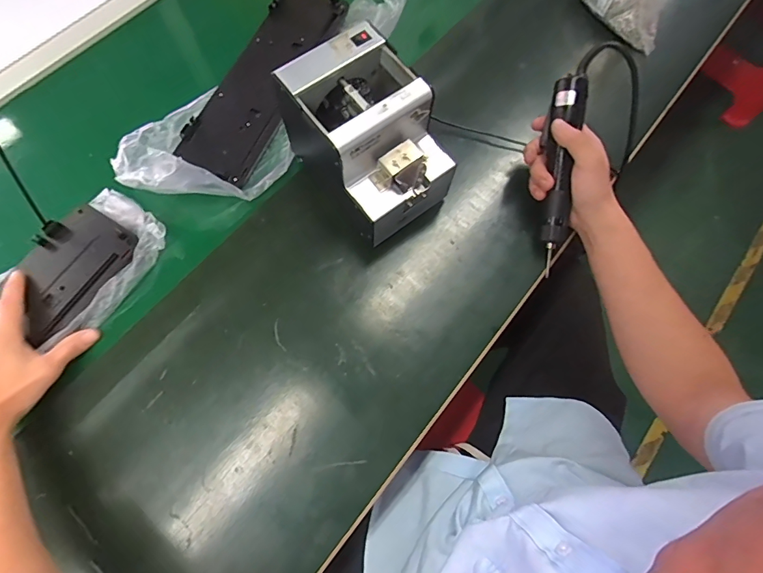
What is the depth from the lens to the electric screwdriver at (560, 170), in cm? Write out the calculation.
Edges: (574, 75), (546, 278)
Actual size across the view ≈ 25.0 cm
Apparent size = √((574 - 546)² + (278 - 75)²) = 205 px
Focal length ≈ 410 px
Depth = focal length × actual size / apparent size = 410 × 25.0 / 205 = 50.0 cm
